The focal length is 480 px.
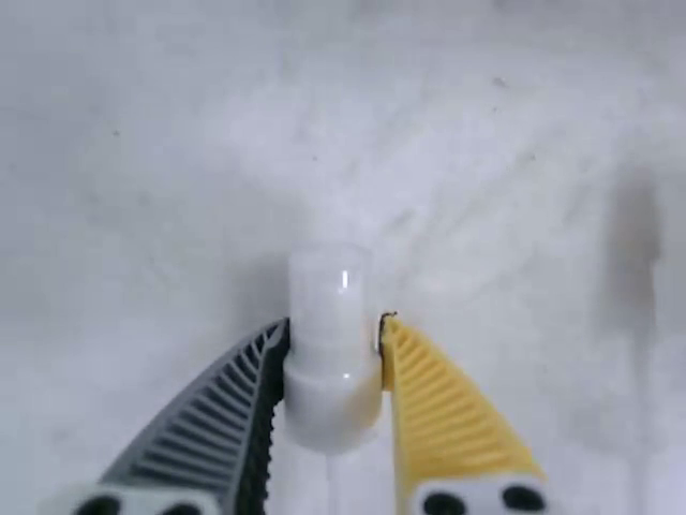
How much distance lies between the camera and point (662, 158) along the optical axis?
0.442ft

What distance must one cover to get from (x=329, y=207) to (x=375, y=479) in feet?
0.282

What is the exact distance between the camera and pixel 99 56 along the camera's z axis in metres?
0.119

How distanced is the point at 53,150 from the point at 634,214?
0.157 metres

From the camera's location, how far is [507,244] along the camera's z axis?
0.136 metres

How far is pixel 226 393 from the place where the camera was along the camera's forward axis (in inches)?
3.84

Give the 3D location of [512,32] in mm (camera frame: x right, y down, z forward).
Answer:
(43, -58, 125)

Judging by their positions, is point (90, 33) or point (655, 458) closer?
point (90, 33)

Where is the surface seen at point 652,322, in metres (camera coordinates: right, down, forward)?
(0.092, 0.019, 0.145)

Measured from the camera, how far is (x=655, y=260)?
14.1cm

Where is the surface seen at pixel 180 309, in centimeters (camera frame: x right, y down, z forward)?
(-4.5, 1.4, 13.4)

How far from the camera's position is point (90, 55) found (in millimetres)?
118

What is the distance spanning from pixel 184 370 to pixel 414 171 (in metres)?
0.085

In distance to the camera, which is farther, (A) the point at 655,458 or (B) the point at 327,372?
(A) the point at 655,458

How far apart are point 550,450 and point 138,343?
5.05 inches

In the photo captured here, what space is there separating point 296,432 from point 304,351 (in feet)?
0.065

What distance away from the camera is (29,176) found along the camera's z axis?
0.123 metres

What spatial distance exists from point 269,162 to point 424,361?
0.064 meters

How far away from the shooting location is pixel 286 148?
126 millimetres

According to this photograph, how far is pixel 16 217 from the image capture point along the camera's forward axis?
0.125 m
